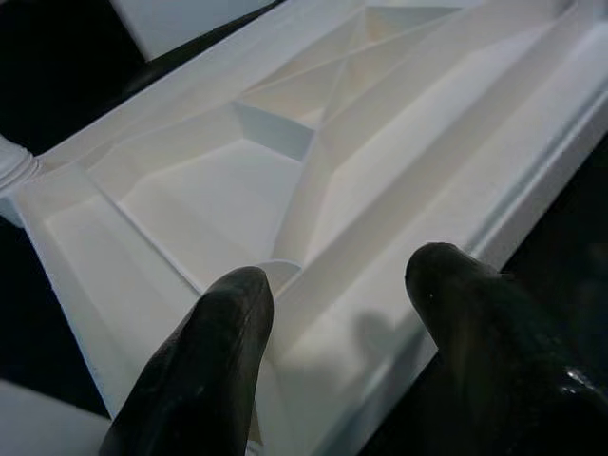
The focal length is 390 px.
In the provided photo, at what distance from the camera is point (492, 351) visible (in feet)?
0.213

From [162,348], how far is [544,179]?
165 mm

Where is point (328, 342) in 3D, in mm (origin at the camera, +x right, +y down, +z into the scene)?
(8, 43, 143)

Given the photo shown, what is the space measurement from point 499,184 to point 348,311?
0.281 feet

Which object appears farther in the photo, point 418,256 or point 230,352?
point 418,256

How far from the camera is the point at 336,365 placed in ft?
0.444

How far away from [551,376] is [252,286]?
0.190 ft

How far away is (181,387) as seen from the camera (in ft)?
0.194

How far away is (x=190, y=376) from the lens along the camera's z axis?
6.0 cm

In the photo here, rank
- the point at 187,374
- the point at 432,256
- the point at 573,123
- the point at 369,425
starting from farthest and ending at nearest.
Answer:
the point at 573,123 → the point at 369,425 → the point at 432,256 → the point at 187,374

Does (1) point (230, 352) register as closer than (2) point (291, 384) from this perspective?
Yes

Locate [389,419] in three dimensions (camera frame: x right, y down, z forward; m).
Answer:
(0.028, 0.065, 0.130)

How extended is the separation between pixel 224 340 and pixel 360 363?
0.079 m

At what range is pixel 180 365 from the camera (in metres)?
0.061

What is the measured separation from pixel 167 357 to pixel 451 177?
150mm

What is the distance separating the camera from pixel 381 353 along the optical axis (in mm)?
132

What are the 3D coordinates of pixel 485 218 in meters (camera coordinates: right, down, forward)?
(0.072, -0.003, 0.155)

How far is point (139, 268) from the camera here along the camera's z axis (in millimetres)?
188

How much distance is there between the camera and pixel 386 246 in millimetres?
161

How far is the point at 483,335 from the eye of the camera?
2.68 inches

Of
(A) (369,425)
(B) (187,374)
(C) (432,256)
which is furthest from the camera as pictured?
(A) (369,425)

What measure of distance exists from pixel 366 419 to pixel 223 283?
0.075 metres

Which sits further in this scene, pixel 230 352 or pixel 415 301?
pixel 415 301
